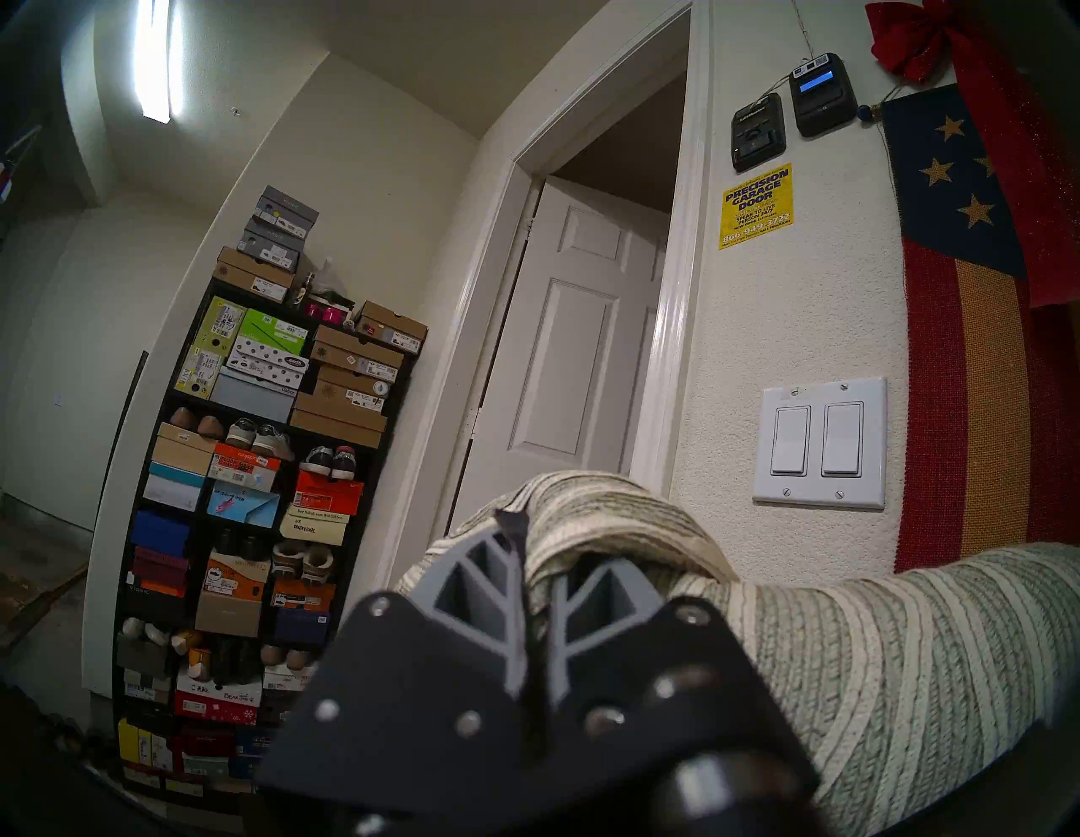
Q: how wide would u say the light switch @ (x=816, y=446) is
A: approx. 0.111 meters
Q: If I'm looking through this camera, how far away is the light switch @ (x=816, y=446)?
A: approx. 0.343 meters
